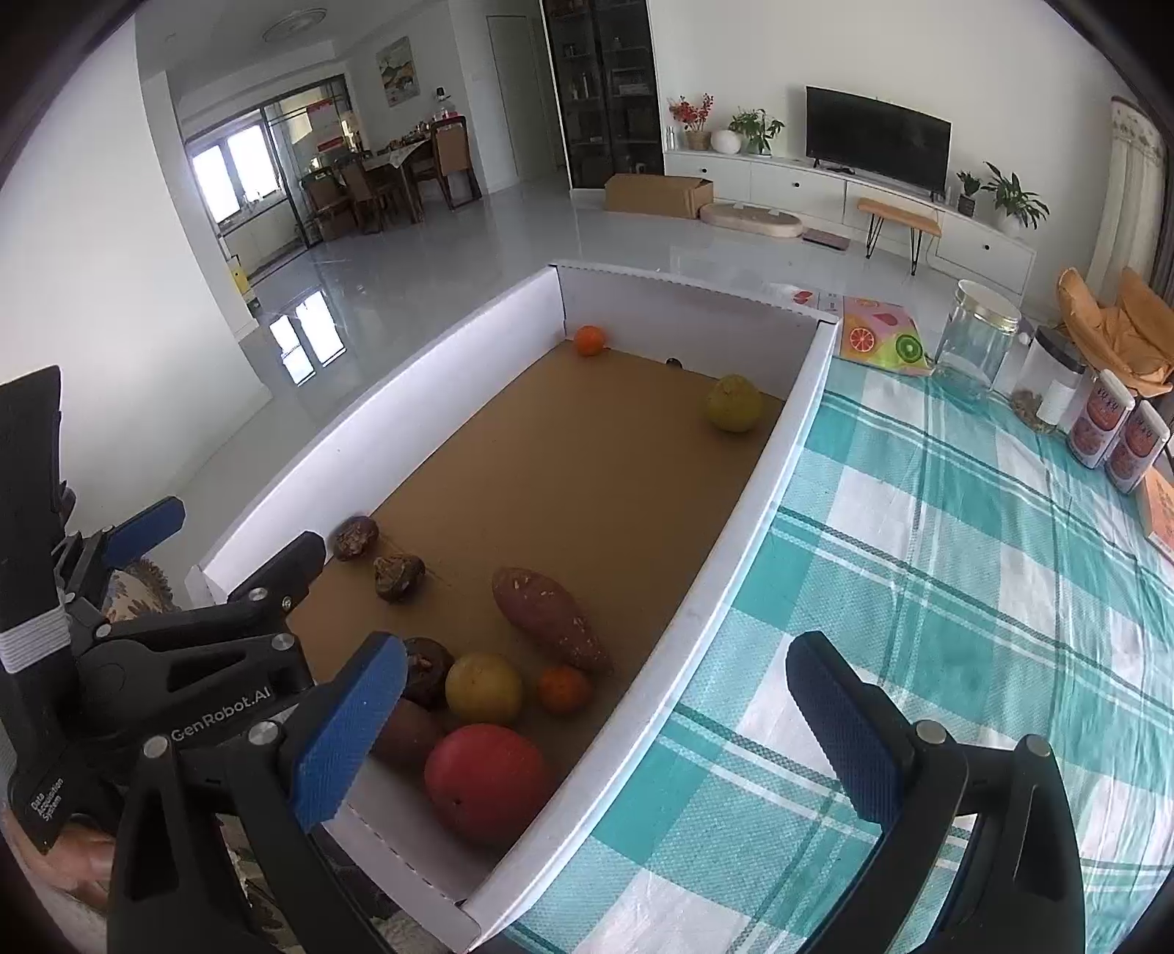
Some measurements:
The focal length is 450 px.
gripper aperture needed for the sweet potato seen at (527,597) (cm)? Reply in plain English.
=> The breadth of the sweet potato seen at (527,597) is about 3.7cm.
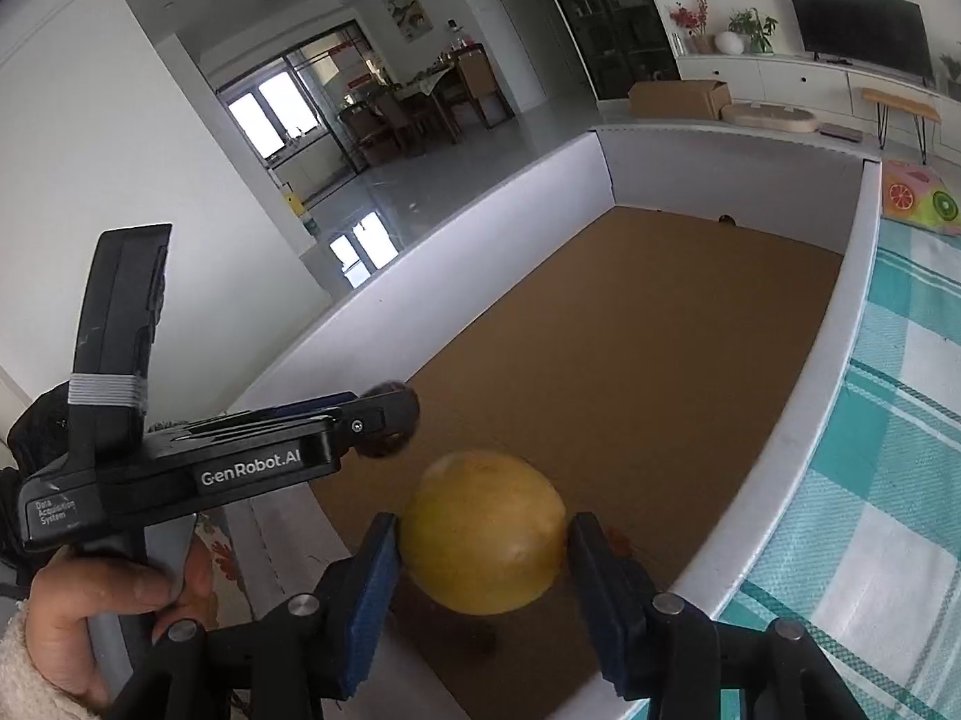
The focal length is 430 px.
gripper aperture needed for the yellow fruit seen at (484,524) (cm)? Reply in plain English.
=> The breadth of the yellow fruit seen at (484,524) is about 4.2cm.
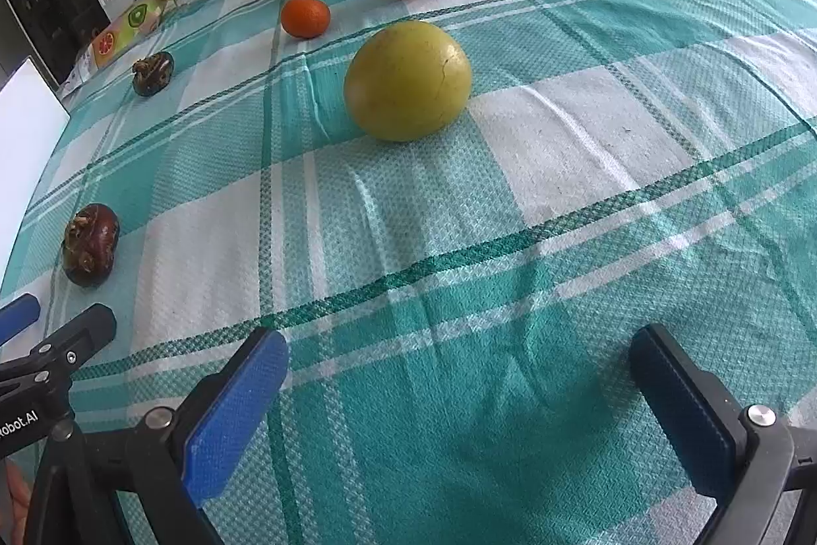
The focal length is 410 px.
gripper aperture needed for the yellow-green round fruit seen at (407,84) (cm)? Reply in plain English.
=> The breadth of the yellow-green round fruit seen at (407,84) is about 5.1cm.
